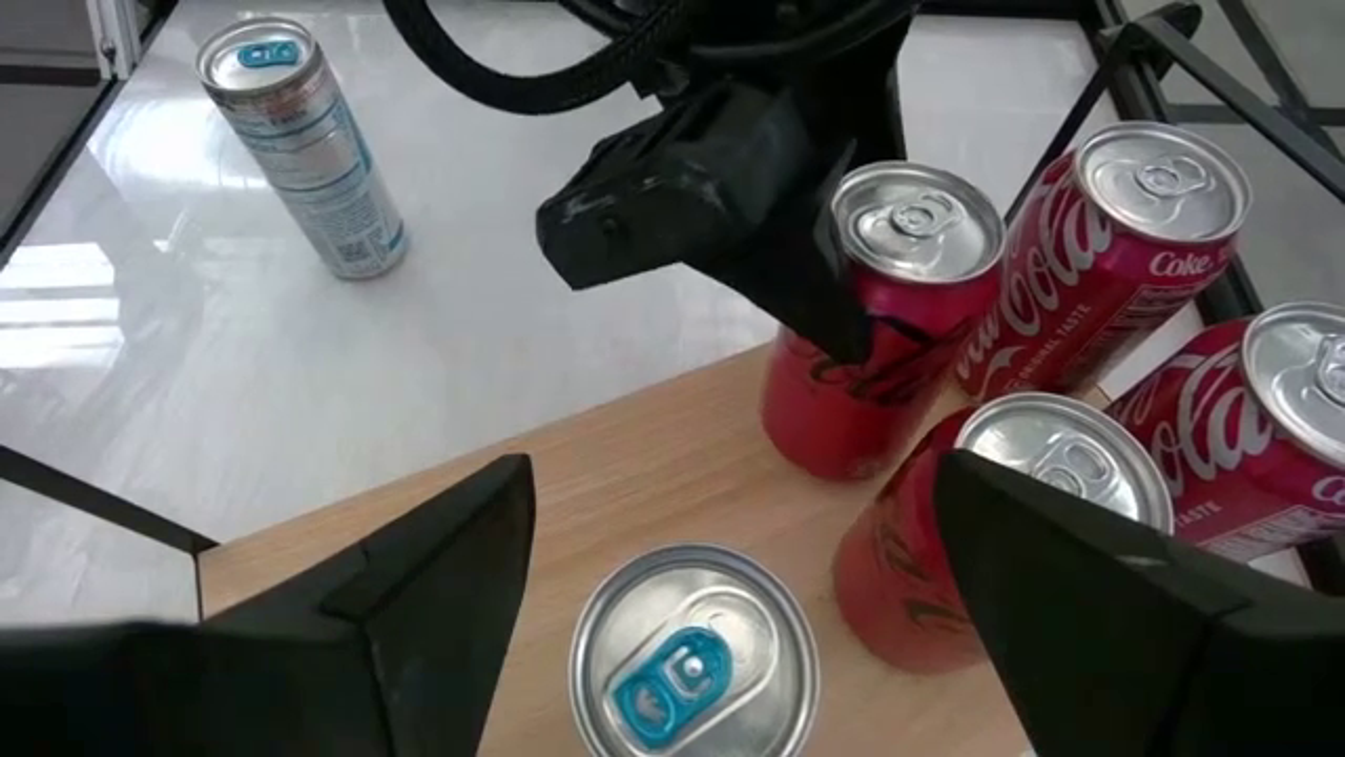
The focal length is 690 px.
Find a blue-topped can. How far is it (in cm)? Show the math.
Location: (694, 655)
Edges: (572, 650), (816, 650)
Size in pixels = 816 - 572 = 244 px
True size ≈ 5.1 cm
Depth = focal length · true size / size in pixels = 690 · 5.1 / 244 = 14.4 cm
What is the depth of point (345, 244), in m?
0.380
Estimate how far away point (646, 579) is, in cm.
15.1
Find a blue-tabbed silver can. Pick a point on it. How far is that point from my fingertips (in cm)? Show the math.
Where the fingertips would meet: pixel (734, 495), depth ≈ 10.9 cm
Blue-tabbed silver can: pixel (263, 70), depth ≈ 30.0 cm
Forward = object depth - fingertip depth = 30.0 - 10.9 = 19.1 cm
Right of the fingertips ≈ -18.9 cm
Down from the fingertips ≈ -15.4 cm
Straight-line distance = √(forward² + right² + down²) = √(19.1² + (-18.9)² + (-15.4)²) = 31.0 cm
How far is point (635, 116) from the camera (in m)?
0.482
